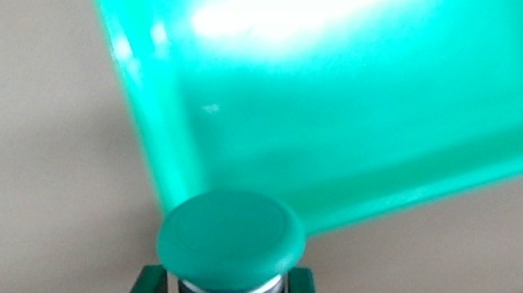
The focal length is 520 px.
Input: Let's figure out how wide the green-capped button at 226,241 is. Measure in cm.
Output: 3.7
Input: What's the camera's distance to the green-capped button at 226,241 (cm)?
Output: 12.7
